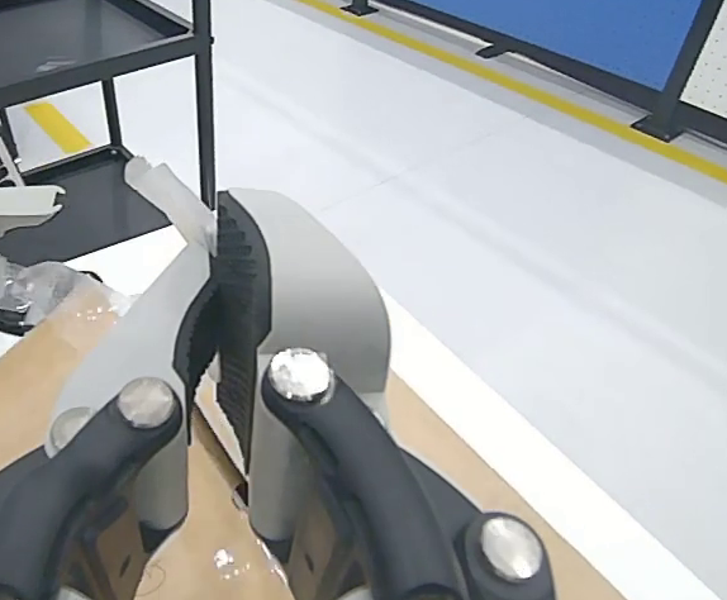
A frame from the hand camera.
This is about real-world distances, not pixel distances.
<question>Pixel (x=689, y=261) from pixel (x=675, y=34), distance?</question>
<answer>Approximately 0.84 m.</answer>
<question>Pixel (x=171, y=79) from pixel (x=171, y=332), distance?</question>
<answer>Approximately 2.21 m.</answer>
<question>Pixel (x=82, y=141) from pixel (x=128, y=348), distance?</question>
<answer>Approximately 1.95 m.</answer>
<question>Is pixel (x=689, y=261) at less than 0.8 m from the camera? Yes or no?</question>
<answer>no</answer>
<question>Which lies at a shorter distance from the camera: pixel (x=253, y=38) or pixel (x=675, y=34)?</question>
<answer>Going with pixel (x=675, y=34).</answer>
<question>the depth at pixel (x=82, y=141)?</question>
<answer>About 1.78 m from the camera.</answer>
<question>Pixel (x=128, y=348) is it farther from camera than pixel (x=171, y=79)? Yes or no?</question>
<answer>no</answer>
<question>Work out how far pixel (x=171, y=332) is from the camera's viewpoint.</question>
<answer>0.10 m or so.</answer>
